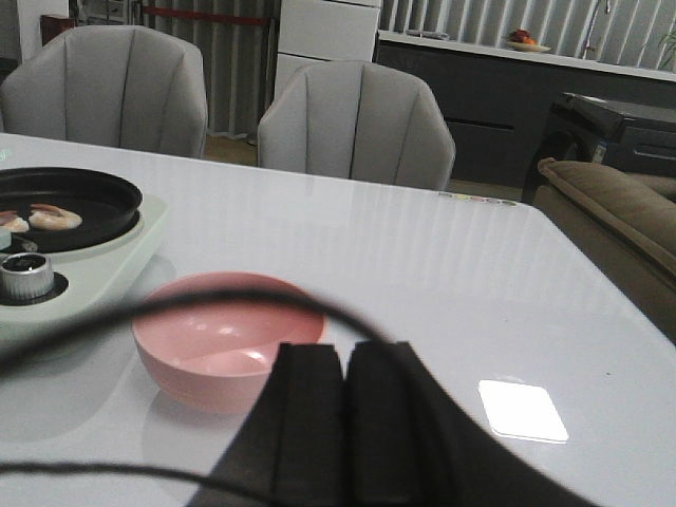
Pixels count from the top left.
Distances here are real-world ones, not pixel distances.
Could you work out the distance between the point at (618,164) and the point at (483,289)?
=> 1.412 m
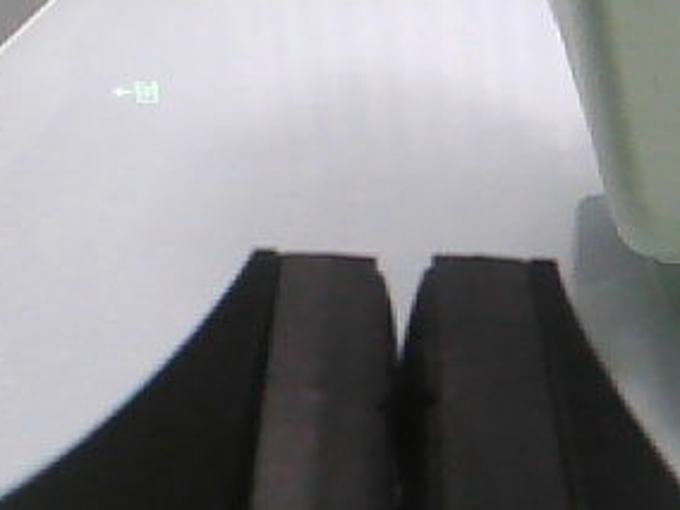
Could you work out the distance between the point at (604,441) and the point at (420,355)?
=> 0.018 m
